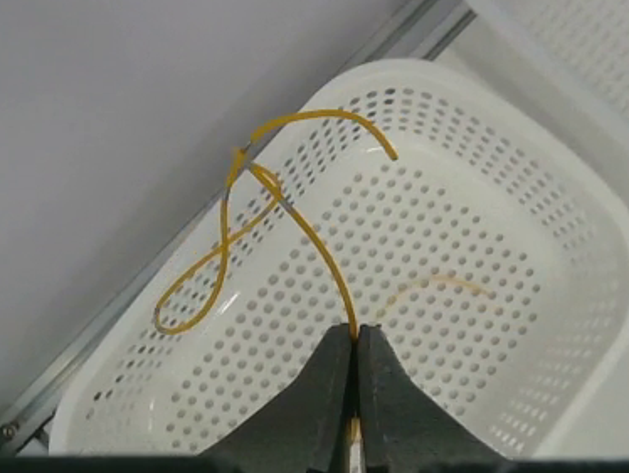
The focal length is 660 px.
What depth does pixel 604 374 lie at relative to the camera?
366mm

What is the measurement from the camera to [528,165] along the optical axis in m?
0.417

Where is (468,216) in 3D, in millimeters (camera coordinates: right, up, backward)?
(108, 14, -470)

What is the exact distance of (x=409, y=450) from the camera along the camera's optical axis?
77 millimetres

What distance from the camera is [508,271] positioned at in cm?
46.2

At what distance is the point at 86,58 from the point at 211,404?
25.5cm

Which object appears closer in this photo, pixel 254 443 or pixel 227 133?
pixel 254 443

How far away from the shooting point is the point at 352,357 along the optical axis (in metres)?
0.119

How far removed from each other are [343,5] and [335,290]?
201 mm

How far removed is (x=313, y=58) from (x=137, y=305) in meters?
0.223

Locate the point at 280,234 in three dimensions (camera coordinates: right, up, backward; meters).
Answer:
(-0.027, 0.001, -0.476)

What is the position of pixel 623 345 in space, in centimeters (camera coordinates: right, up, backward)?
(17.8, -6.3, -36.8)

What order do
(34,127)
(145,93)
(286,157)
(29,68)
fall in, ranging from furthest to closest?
(286,157) > (145,93) > (34,127) > (29,68)

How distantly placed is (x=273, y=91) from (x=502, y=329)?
0.237 m

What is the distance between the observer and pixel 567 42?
489mm

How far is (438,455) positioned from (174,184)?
1.361ft

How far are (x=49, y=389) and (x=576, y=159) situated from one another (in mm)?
428

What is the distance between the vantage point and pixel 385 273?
0.469m

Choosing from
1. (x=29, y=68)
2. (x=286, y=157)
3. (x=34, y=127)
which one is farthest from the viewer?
(x=286, y=157)

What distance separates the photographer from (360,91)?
0.422 m

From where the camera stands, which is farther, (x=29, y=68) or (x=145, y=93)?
(x=145, y=93)

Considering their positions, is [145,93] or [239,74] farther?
[239,74]

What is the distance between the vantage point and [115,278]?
500 mm
